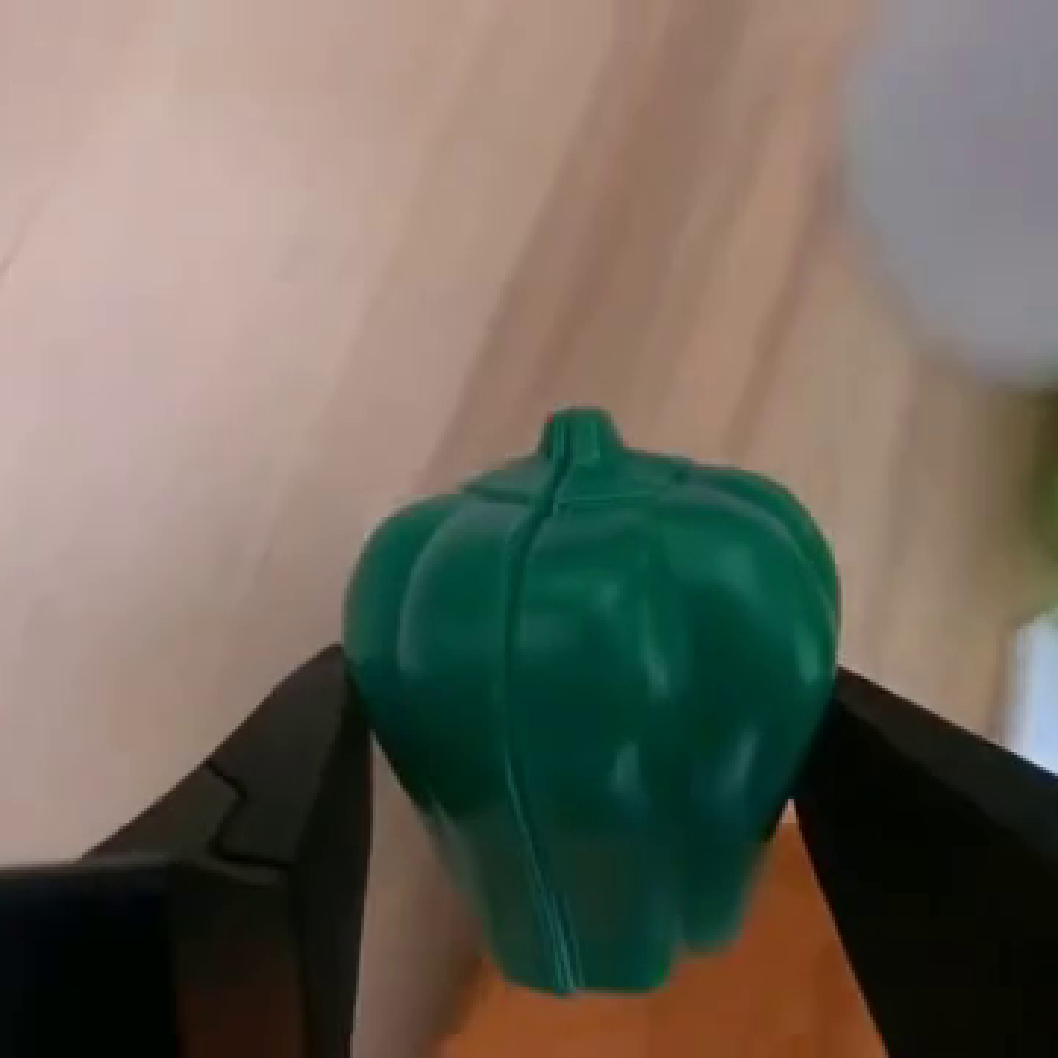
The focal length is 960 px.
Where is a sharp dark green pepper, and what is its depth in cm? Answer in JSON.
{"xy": [589, 692], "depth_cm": 8.1}
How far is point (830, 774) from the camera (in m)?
0.096
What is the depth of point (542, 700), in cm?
8.1
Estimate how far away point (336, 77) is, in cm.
16.4
